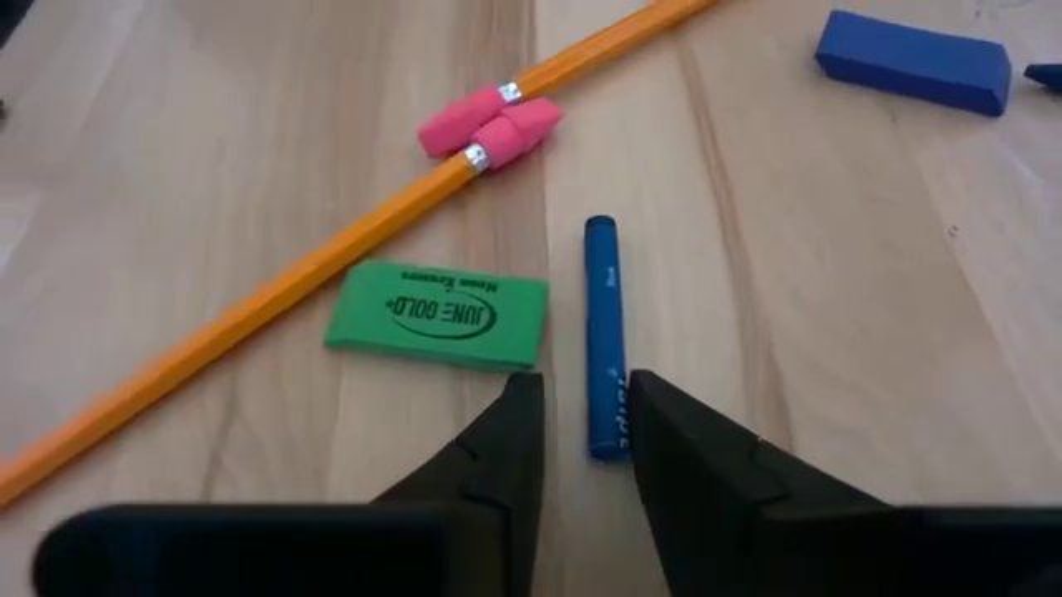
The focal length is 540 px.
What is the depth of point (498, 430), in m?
0.077
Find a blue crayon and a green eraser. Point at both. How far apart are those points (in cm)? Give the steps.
Blue crayon: at (604, 332), depth ≈ 10.5 cm
Green eraser: at (435, 312), depth ≈ 10.6 cm
Offset in the image plane ≈ 3.4 cm
Depth offset = 10.6 - 10.5 = 0.1 cm
Straight-line distance = √(offset in the image plane² + depth offset²) = √(3.4² + 0.1²) = 3.4 cm
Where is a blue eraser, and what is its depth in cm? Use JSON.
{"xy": [913, 62], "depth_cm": 13.7}
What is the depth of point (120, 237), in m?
0.119
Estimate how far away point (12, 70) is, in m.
0.149
